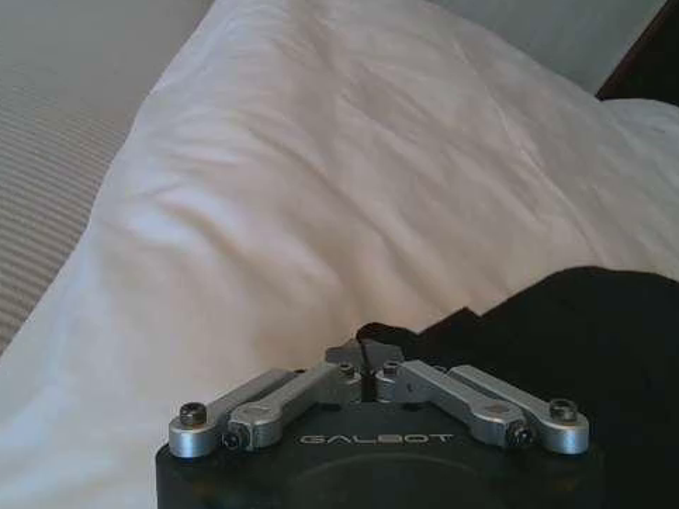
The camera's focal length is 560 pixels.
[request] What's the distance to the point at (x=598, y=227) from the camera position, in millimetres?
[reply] 470 mm
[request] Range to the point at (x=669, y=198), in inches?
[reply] 29.3 in
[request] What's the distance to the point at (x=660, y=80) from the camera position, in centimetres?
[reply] 324.9 cm
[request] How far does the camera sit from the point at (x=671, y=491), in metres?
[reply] 0.242 m
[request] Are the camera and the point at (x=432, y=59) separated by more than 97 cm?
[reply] no
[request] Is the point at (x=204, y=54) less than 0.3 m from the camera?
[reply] no
